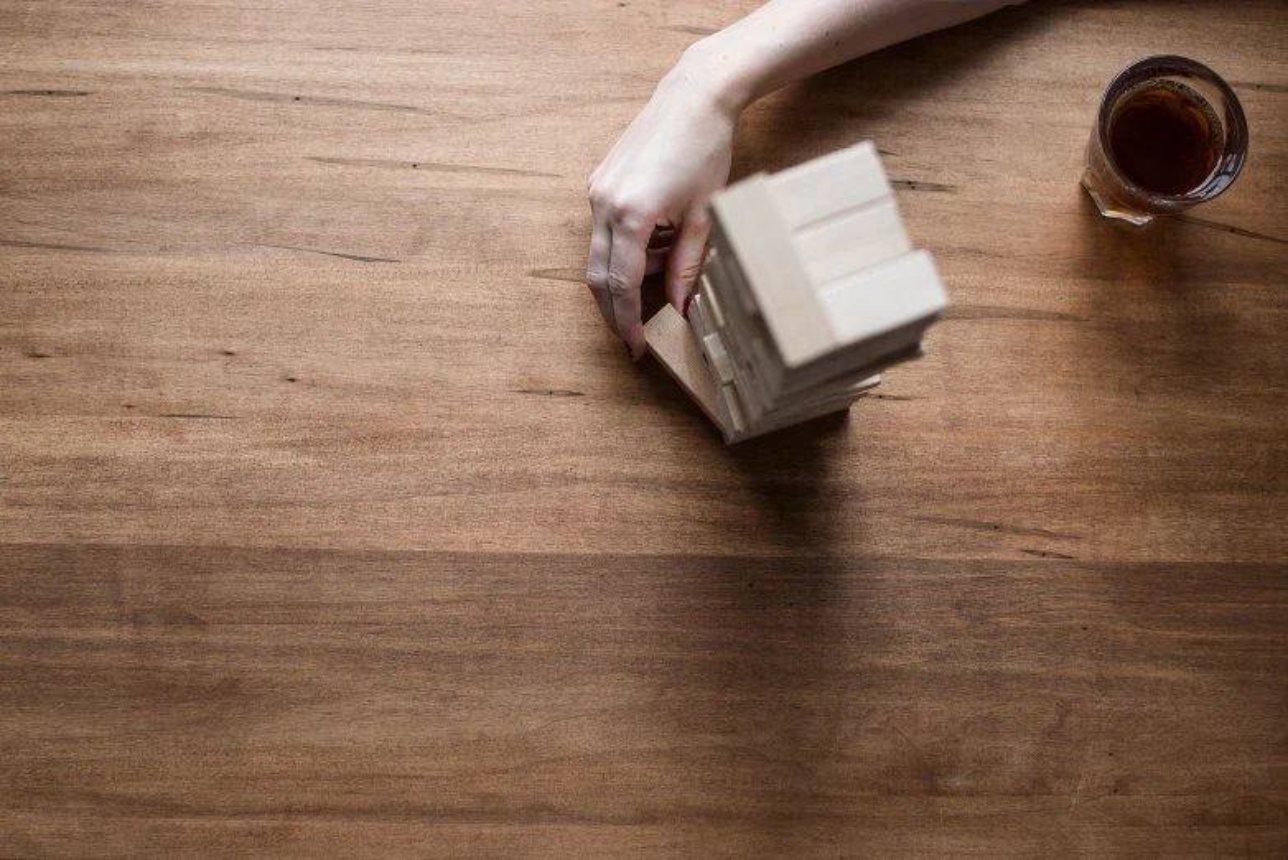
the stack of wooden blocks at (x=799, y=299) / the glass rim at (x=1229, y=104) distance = 13.4 in
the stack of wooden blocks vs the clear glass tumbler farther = The clear glass tumbler
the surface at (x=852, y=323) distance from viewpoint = 16.7 in
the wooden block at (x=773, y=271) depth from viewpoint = 16.8 in
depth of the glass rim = 24.1 in
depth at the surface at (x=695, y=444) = 24.7 in
